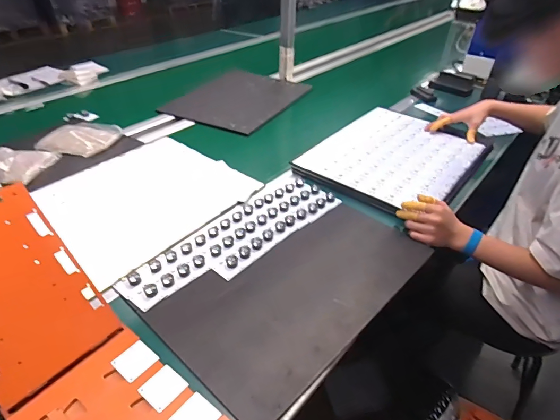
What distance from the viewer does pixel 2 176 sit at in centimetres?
85.9

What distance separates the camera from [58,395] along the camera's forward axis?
441 mm

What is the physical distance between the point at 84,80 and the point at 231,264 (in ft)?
3.793

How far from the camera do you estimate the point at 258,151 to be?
164.5cm

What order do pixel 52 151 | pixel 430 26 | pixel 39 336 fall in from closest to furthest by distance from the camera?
pixel 39 336 < pixel 52 151 < pixel 430 26

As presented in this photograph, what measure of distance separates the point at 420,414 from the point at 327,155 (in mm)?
770

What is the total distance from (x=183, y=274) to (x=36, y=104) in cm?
98.0

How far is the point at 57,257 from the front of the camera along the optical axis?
0.483 meters

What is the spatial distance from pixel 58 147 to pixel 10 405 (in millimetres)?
722

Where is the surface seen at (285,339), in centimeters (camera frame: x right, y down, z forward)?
(0.8, 19.7, 54.7)

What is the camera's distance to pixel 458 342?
3.221 ft

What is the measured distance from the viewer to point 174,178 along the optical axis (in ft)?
2.981

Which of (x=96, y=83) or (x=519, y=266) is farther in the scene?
(x=96, y=83)

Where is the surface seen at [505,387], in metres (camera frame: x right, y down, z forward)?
(0.800, 0.634, 1.277)

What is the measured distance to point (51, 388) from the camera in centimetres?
44.8

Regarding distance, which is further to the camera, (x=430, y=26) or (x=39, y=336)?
(x=430, y=26)

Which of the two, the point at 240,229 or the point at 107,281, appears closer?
the point at 107,281

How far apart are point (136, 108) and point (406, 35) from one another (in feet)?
5.069

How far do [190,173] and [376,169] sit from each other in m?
0.458

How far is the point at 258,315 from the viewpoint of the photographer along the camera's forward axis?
0.584 m

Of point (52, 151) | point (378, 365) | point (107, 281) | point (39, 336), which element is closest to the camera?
point (39, 336)

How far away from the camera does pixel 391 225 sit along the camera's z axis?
2.572 ft

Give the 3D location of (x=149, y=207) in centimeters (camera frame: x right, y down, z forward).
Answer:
(-29.1, -0.5, 81.5)
